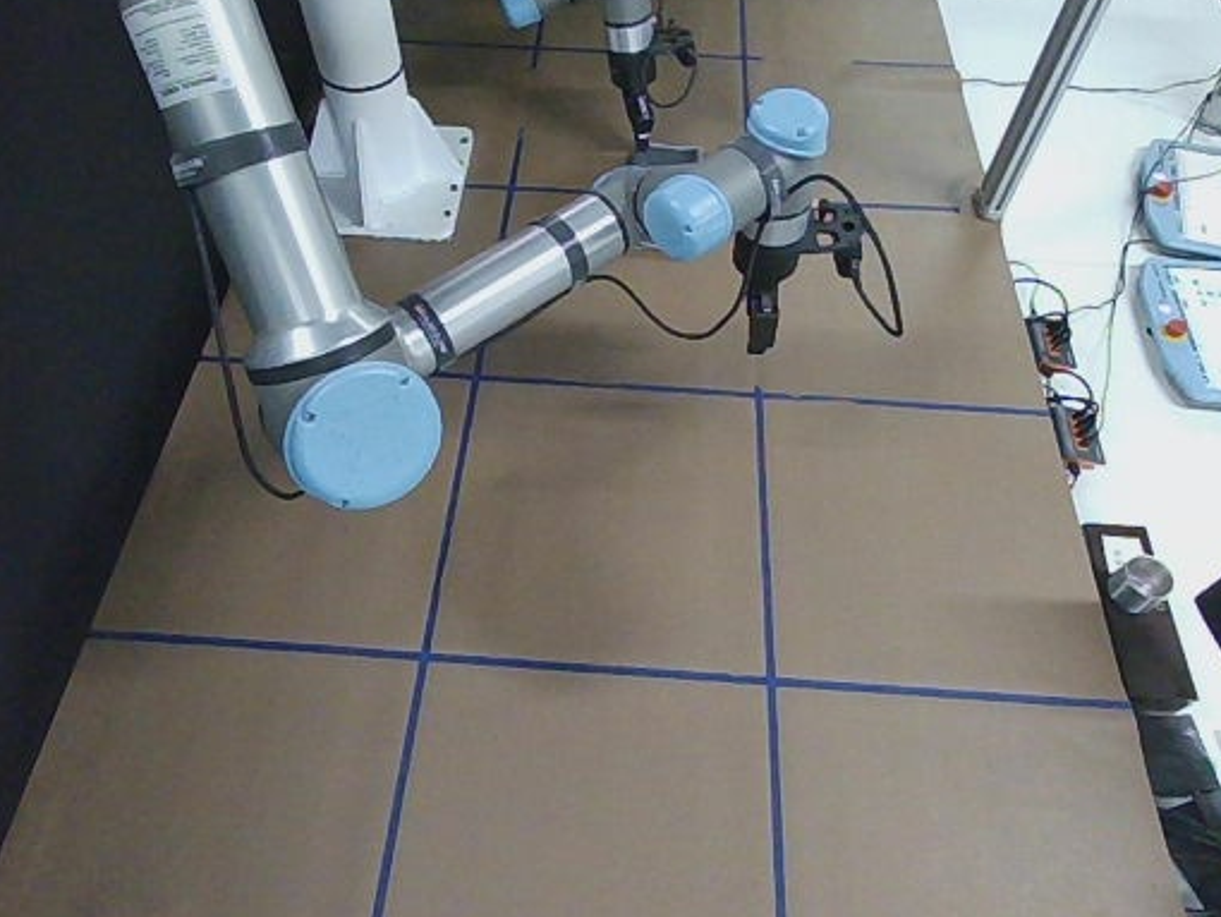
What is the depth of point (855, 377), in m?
1.260
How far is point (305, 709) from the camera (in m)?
0.986
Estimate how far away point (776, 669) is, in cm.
101.6
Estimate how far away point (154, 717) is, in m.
0.981
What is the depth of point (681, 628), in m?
1.044
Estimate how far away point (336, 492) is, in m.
0.651
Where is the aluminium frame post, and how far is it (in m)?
(1085, 20), 1.142 m
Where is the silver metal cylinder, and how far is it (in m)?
(1143, 583), 1.094 m
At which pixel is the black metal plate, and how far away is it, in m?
(1155, 666), 1.055 m
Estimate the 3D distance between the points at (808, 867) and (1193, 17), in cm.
204.6
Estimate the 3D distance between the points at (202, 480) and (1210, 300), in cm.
157.4
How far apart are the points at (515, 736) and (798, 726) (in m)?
0.312
